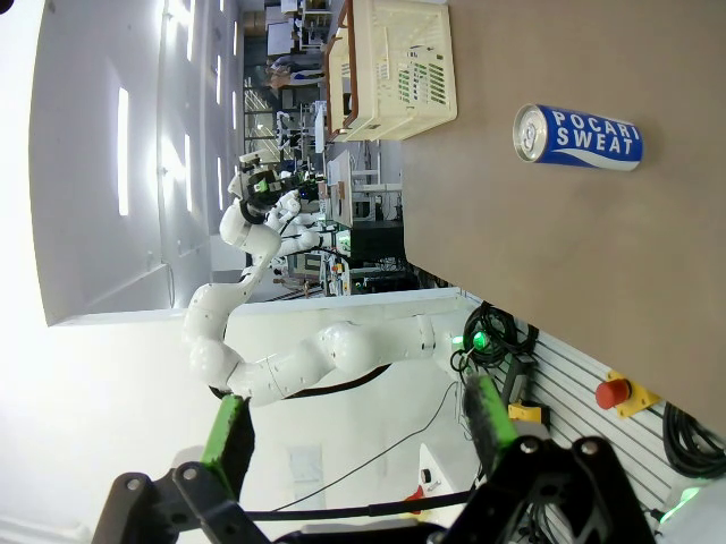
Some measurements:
I want to know how far pixel (480, 362) is from the camera. In centimeters, please.
about 91.9 centimetres
Using depth, how far is pixel (449, 194) from pixel (480, 362) in centimeters?
about 39.6 centimetres
So how far away from us is pixel (103, 138) in this picture in centimeters?
about 247.7 centimetres
I'd like the distance from the camera to pixel (233, 88). In centimeters, please.
about 594.9 centimetres
How much distance separates the camera from pixel (517, 316) in centimeters?
about 60.0 centimetres
